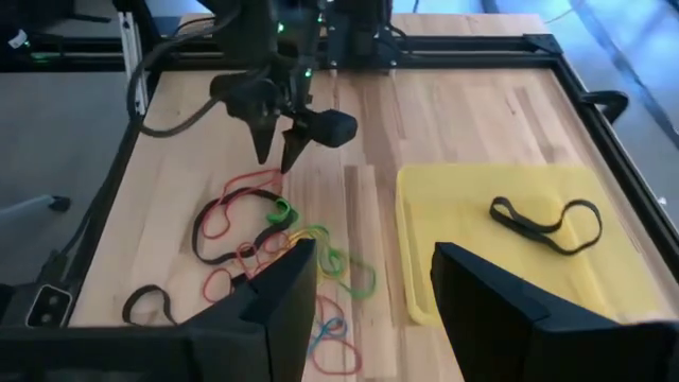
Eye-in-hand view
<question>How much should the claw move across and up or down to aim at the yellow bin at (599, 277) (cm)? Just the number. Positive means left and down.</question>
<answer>(-30.2, 19.0)</answer>
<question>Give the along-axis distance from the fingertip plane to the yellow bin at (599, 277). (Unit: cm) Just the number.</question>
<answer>26.1</answer>
